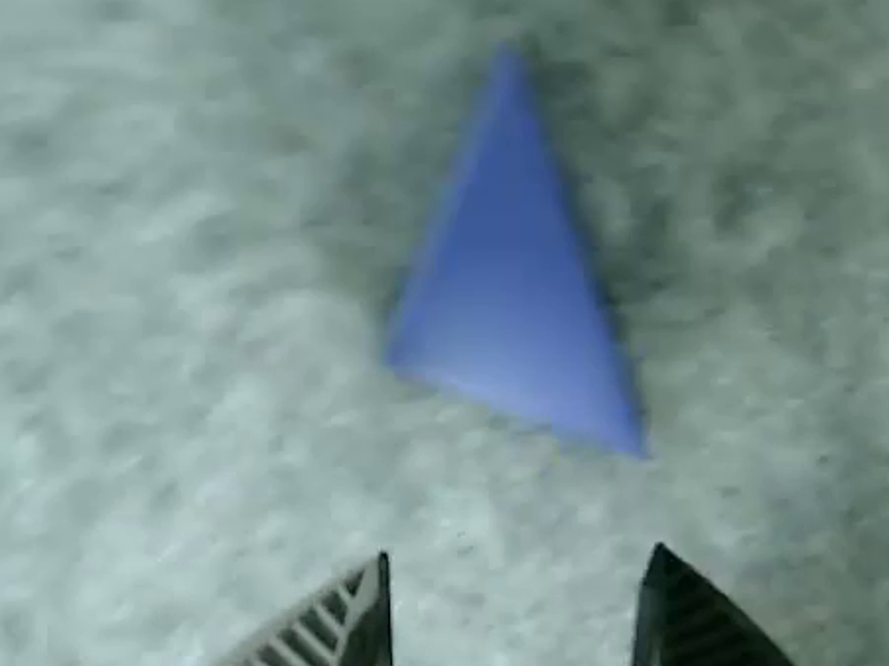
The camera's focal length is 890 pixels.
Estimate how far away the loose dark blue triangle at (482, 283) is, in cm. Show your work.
Physical size ≈ 3.0 cm
Edges: (396, 313), (581, 250)
Size in pixels = √((581 − 396)² + (313 − 250)²) = 195 px
Distance from the camera = focal length × physical size / size in pixels = 890 × 3.0 / 195 = 13.7 cm
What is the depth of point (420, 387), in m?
0.145
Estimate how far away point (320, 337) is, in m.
0.140
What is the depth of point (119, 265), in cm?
13.1
